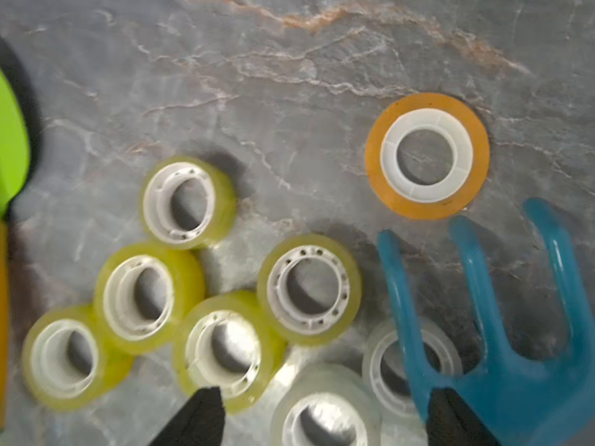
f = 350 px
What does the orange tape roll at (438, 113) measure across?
2.1 inches.
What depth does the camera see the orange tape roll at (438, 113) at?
6.1 inches.
